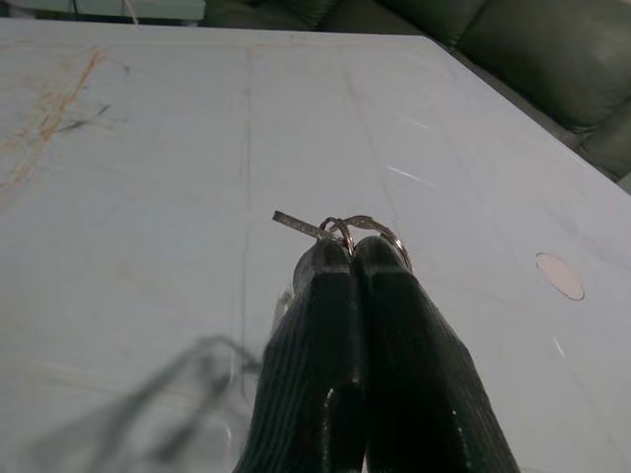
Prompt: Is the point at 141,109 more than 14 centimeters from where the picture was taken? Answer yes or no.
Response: yes

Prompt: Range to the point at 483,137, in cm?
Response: 49.6 centimeters or so.

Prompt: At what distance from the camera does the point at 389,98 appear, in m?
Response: Maybe 0.452 meters.

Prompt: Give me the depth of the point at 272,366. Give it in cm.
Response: Roughly 6.4 centimeters.

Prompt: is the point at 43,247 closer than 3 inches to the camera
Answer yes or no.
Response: no

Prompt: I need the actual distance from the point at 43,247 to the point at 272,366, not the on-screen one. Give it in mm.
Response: Close to 154 millimeters.

